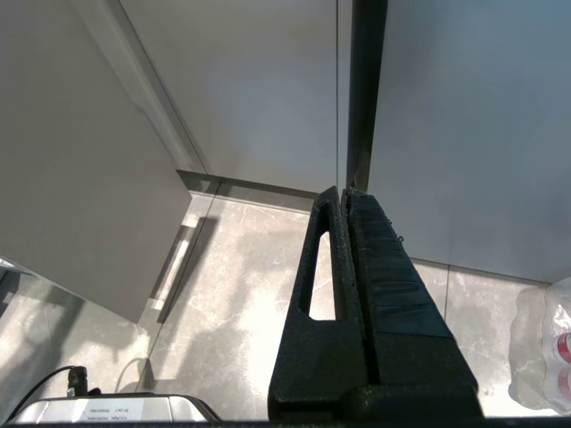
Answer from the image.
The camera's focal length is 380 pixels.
The range from the camera to the pale tiled floor at pixel (229, 286) is 87.8 cm.
Looking at pixel (442, 288) and pixel (469, 65), the camera sits closer to pixel (469, 65).
The real-world distance between pixel (469, 65) and pixel (442, 288) is approximately 55.8 cm.
Depth-wise, of pixel (188, 389) and pixel (60, 219), the nearer is pixel (60, 219).
When pixel (226, 123) and pixel (262, 266) are compared by camera distance, the farther is pixel (262, 266).
In this image, the depth of pixel (501, 272) is roughly 79.2 cm.
